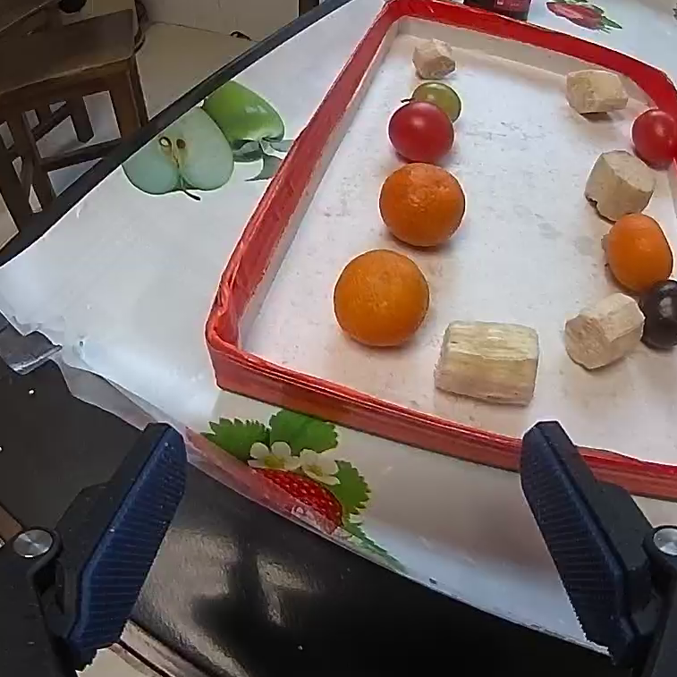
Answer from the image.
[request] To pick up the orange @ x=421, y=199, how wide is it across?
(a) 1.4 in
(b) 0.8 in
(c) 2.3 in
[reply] a
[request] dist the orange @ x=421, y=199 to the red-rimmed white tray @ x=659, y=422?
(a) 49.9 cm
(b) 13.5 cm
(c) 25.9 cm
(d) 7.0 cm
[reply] b
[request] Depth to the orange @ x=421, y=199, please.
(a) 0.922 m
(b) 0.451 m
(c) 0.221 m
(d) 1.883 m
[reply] c
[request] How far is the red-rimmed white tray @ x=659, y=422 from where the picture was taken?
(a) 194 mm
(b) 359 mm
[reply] a
